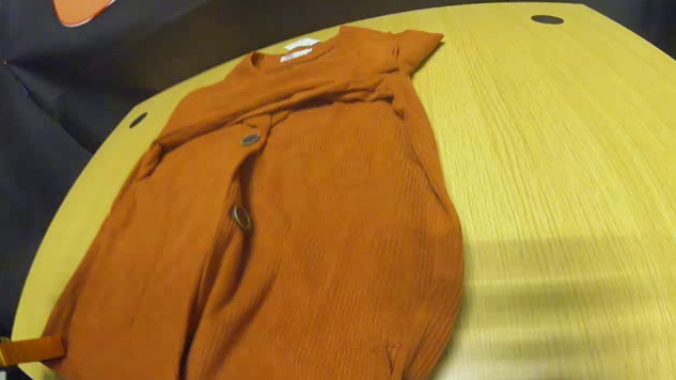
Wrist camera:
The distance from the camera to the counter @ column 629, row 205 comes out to 177 millimeters.
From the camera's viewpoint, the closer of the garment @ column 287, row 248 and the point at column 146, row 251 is the garment @ column 287, row 248.
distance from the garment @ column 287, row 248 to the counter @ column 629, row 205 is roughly 250 millimeters
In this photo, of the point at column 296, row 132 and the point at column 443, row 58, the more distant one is the point at column 443, row 58.
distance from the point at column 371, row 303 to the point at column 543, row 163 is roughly 177 millimeters
